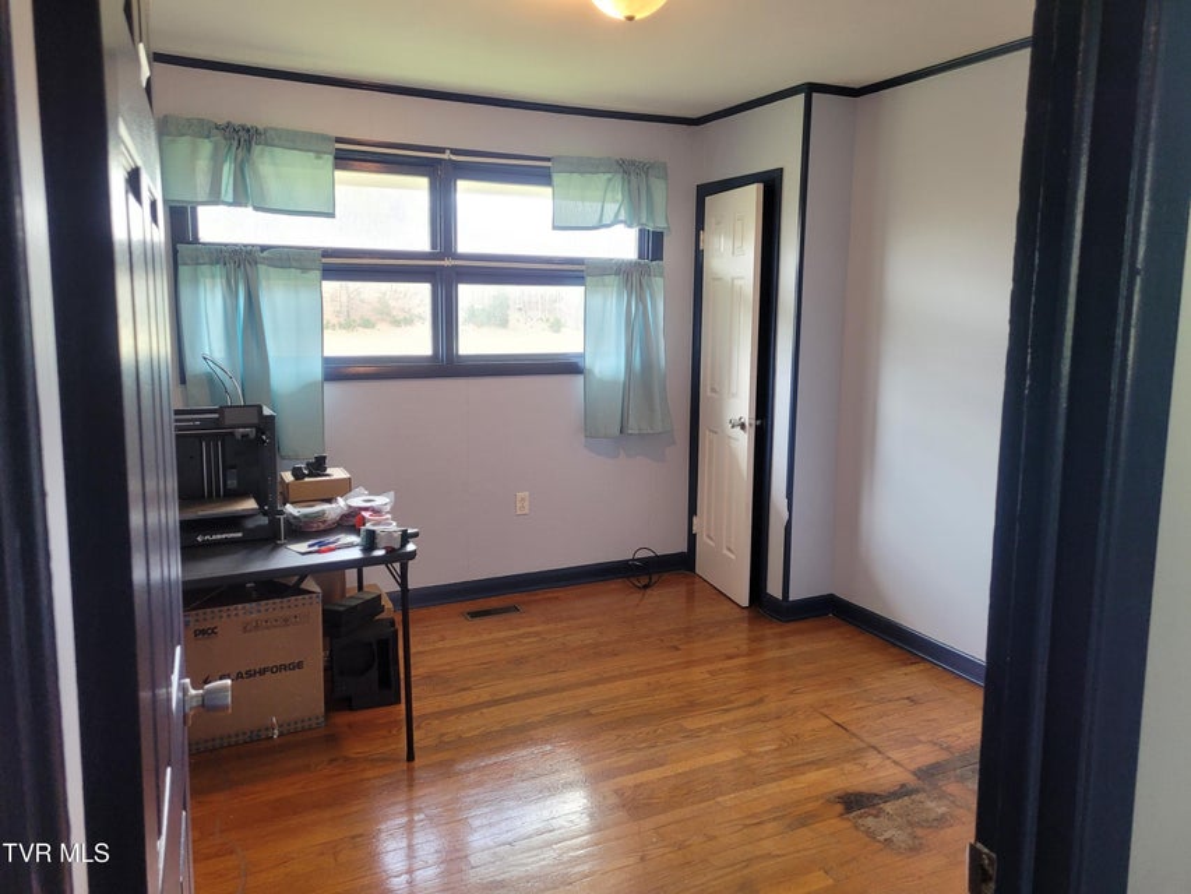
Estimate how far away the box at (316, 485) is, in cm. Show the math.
Opposite edges: (280, 488), (352, 482)
Real size ≈ 27.6 cm
Apparent size = √((352 - 280)² + (488 - 482)²) = 72 px
Focal length ≈ 890 px
Depth = focal length × real size / apparent size = 890 × 27.6 / 72 = 341.2 cm
